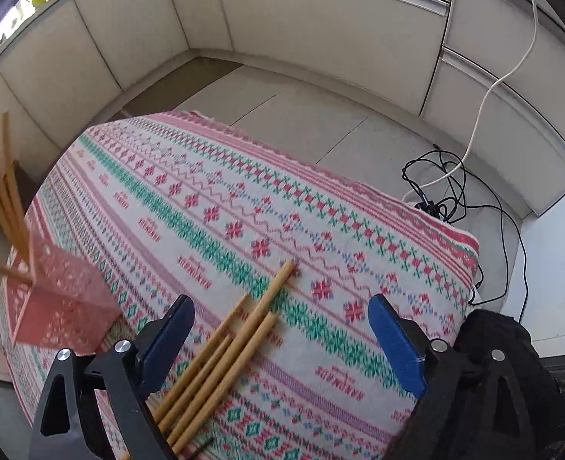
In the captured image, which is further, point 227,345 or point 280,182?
point 280,182

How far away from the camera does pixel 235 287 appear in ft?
0.576

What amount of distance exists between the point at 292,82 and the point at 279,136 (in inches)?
11.96

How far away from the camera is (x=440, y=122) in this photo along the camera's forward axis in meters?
0.442

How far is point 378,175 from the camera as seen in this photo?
0.518 m

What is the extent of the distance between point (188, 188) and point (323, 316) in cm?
17.3

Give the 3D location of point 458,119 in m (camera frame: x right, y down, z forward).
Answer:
(0.411, -0.260, 0.391)

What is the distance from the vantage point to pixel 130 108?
0.825 m

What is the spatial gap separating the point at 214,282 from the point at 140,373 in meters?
0.122

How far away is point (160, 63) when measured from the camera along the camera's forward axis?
2.734 feet

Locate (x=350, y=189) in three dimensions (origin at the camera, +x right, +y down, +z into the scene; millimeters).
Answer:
(61, -36, 201)

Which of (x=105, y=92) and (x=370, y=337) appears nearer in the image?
(x=370, y=337)

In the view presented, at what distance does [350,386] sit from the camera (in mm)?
134

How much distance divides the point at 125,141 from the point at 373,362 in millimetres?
412

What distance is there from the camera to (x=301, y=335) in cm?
15.5

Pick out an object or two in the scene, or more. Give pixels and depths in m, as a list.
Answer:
- striped cloth (244, 199): 0.208 m

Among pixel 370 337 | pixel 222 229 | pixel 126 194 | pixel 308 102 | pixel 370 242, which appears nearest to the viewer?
pixel 370 337

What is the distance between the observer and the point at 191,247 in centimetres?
19.5
